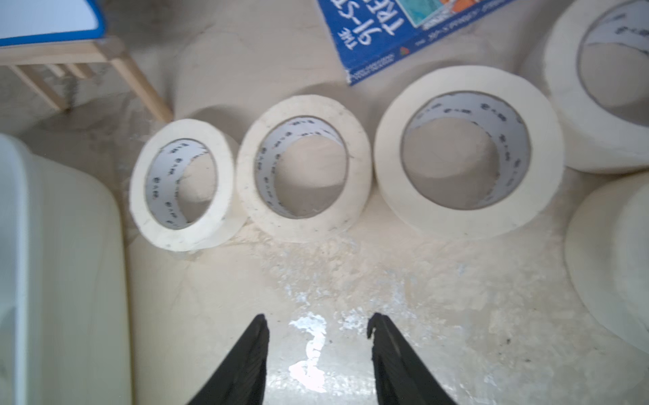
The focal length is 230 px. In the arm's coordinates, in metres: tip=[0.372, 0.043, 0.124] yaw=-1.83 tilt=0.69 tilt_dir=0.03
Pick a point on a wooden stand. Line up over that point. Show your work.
Wooden stand: pixel (73, 54)
Where the gripper would land: (350, 287)
Error right in the picture ~ -0.220 m
Error up in the picture ~ 0.179 m
Picture right, in the arm's axes = (cos(yaw), sin(yaw)) = (cos(-1.83), sin(-1.83)) = (-0.256, -0.967)
Picture up, in the arm's axes = (-sin(yaw), cos(yaw)) = (0.967, -0.256)
Move = error right * picture right + error up * picture up = -0.220 * (-0.256, -0.967) + 0.179 * (0.967, -0.256) = (0.229, 0.167) m
Target = tip + move = (0.372, 0.043) + (0.229, 0.167) = (0.601, 0.210) m
Distance to move = sqrt(0.229**2 + 0.167**2) = 0.283 m
Lined up to begin with (within 0.02 m)? 0.283 >= 0.02, so no
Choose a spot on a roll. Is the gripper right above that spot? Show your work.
Roll: pixel (305, 115)
Where the gripper would land: (350, 287)
Error right in the picture ~ -0.031 m
Error up in the picture ~ 0.132 m
Picture right, in the arm's axes = (cos(yaw), sin(yaw)) = (cos(-1.83), sin(-1.83)) = (-0.256, -0.967)
Picture up, in the arm's axes = (-sin(yaw), cos(yaw)) = (0.967, -0.256)
Move = error right * picture right + error up * picture up = -0.031 * (-0.256, -0.967) + 0.132 * (0.967, -0.256) = (0.136, -0.004) m
Target = tip + move = (0.372, 0.043) + (0.136, -0.004) = (0.508, 0.039) m
Distance to move = sqrt(0.136**2 + (-0.004)**2) = 0.136 m
Lined up (within 0.02 m)? 0.136 >= 0.02, so no
